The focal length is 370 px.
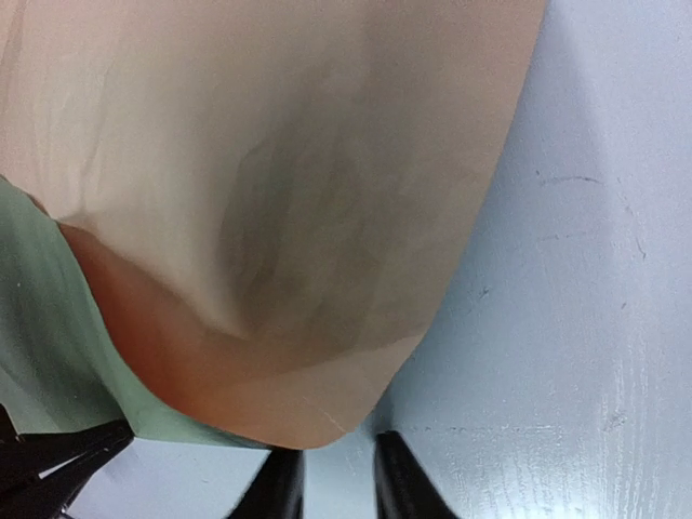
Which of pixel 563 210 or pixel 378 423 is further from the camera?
pixel 378 423

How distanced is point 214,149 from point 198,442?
4.21 inches

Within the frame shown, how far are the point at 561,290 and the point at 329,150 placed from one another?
0.200 ft

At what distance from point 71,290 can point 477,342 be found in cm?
15.1

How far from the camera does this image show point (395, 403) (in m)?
0.092

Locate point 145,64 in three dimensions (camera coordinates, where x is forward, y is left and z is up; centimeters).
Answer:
(9.3, 5.9, 6.0)

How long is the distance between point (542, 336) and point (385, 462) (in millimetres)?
48

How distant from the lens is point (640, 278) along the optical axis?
64mm

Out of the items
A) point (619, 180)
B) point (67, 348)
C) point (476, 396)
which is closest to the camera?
point (619, 180)

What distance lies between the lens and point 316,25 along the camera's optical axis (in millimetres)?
75

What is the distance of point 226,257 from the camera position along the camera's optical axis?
0.094m

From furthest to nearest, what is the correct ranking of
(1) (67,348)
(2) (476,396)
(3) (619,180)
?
(1) (67,348)
(2) (476,396)
(3) (619,180)

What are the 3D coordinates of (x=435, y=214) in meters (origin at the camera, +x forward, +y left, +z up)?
(0.078, -0.021, 0.010)

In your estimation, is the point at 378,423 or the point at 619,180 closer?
the point at 619,180

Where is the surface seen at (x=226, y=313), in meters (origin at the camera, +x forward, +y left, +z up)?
(0.098, 0.030, -0.014)

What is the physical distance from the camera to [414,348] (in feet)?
0.284

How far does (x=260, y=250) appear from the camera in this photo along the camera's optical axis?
0.091m

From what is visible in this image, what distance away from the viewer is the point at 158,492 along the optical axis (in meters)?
0.154

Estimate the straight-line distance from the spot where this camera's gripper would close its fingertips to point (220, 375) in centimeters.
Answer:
4.1

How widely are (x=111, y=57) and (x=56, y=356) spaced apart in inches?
5.88

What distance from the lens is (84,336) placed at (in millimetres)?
134

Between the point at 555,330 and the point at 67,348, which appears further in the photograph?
the point at 67,348

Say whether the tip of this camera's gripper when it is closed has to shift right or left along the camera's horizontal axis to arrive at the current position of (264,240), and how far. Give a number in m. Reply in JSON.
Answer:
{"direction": "left", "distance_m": 0.020}

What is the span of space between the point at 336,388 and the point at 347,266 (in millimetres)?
32

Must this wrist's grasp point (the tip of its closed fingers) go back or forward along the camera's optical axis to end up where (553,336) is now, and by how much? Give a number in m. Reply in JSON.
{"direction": "back", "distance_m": 0.019}

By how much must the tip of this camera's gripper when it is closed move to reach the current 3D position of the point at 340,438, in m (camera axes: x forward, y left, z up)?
(0.007, 0.002, -0.001)

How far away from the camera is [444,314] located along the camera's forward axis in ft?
0.271
